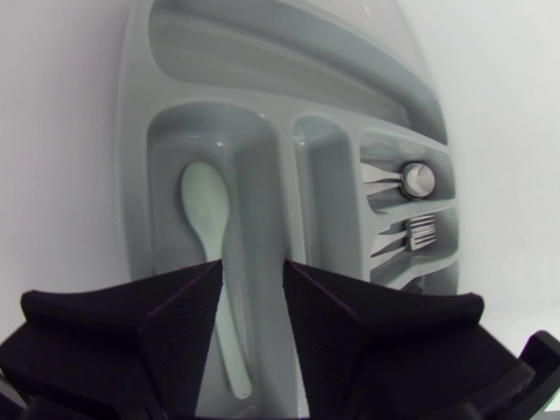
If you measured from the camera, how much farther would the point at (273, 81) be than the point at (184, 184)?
5.3 centimeters, approximately.
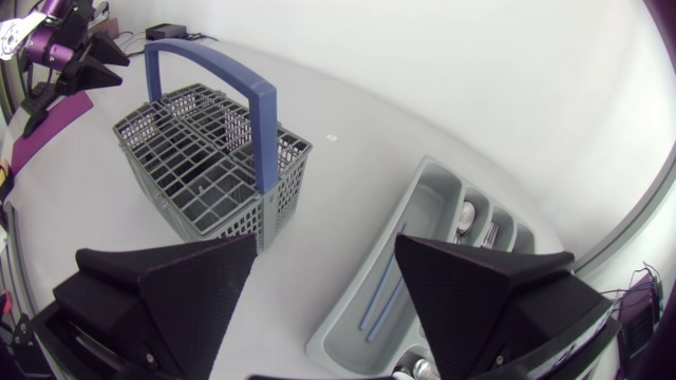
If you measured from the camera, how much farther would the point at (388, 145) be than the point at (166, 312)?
45.4 centimeters, approximately.
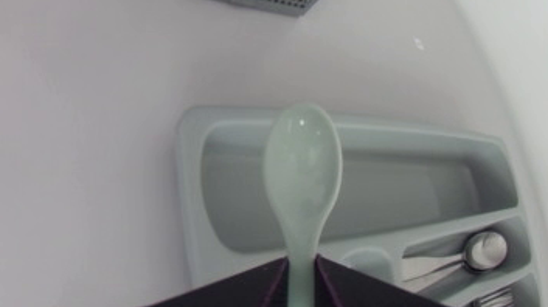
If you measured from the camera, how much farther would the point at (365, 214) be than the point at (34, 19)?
7.9 centimeters, approximately.
